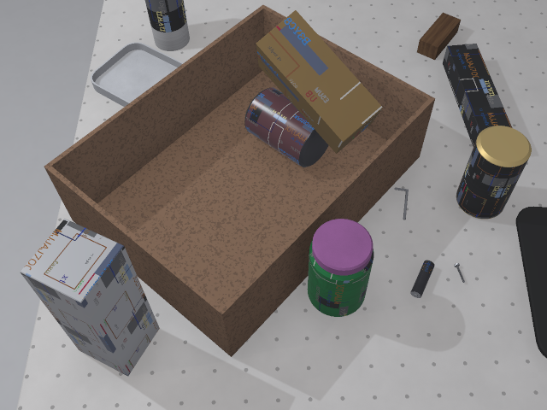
How much depth separates the jar at x=339, y=266 from the surface at x=29, y=165?

121.0 cm.

Is the surface at x=502, y=62 set back farther from the camera than the battery at x=422, y=278? Answer yes or no.

yes

Would the surface at x=461, y=69 be more than 120 cm from the camera in this shot? Answer yes or no.

no

